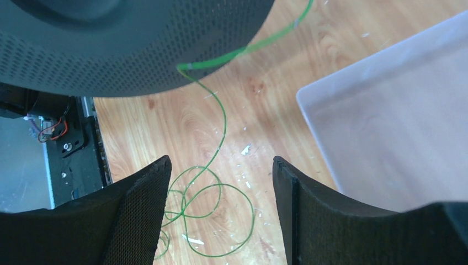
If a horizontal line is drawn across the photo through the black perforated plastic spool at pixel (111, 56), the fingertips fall below it.
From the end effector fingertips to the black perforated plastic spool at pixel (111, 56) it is 9.6 cm.
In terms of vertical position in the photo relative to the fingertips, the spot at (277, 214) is further down.
